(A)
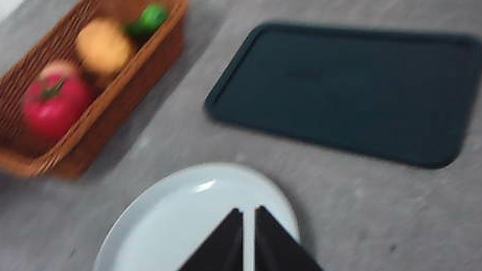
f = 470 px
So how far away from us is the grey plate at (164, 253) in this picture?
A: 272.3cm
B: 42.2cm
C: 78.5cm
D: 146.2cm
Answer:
B: 42.2cm
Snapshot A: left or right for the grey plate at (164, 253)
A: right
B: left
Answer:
B: left
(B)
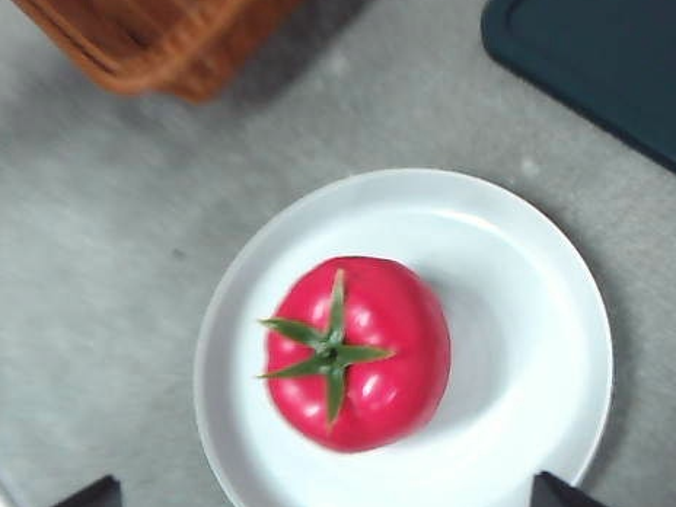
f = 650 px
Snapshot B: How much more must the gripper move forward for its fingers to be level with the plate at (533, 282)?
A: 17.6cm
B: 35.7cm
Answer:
A: 17.6cm
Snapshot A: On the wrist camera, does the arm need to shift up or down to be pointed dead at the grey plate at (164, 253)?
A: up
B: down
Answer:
B: down
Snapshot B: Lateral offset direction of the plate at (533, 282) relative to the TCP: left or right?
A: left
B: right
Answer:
B: right
